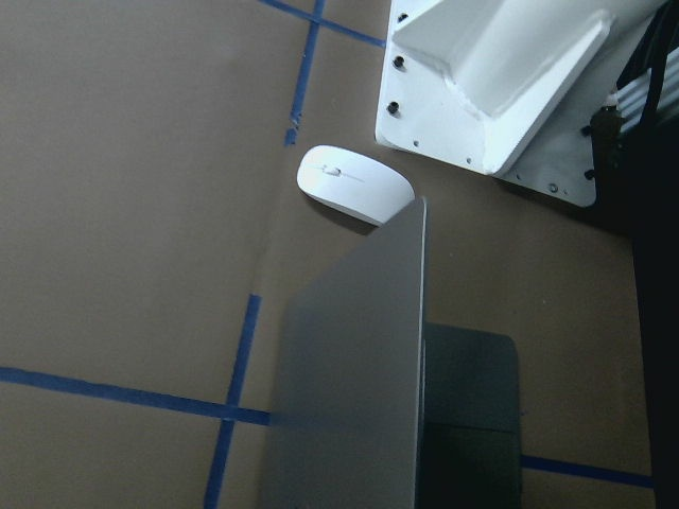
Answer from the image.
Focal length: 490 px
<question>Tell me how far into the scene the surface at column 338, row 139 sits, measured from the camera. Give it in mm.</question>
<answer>Roughly 470 mm from the viewpoint.</answer>
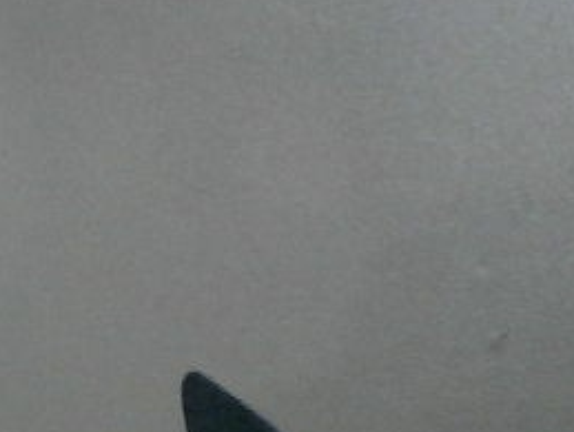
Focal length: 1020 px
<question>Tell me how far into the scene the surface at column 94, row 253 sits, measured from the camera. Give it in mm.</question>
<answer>Roughly 222 mm from the viewpoint.</answer>
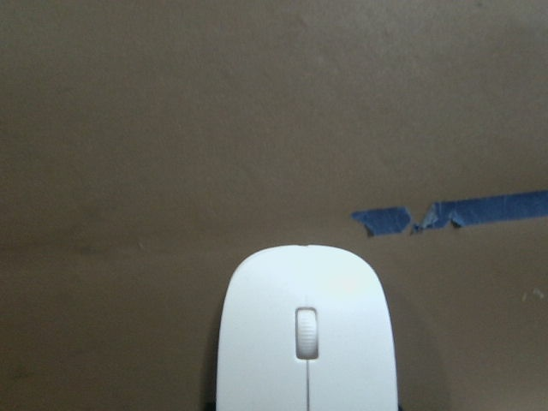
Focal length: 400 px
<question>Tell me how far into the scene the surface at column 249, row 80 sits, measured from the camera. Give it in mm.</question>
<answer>Roughly 154 mm from the viewpoint.</answer>
